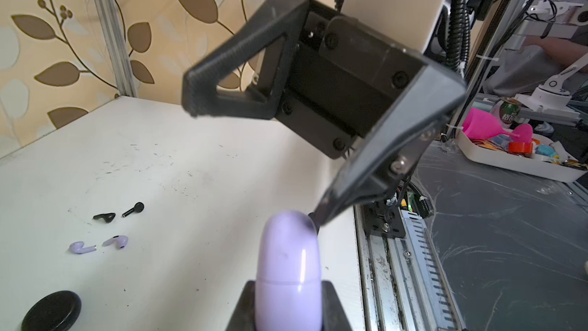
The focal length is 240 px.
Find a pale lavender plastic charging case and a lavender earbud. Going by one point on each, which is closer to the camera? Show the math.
Pale lavender plastic charging case: at (288, 272), depth ≈ 6.9 cm
Lavender earbud: at (77, 248), depth ≈ 34.2 cm
Comparison: 6.9 < 34.2
Closer: pale lavender plastic charging case
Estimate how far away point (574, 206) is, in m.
0.534
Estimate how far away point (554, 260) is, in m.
0.414
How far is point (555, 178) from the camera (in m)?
0.605
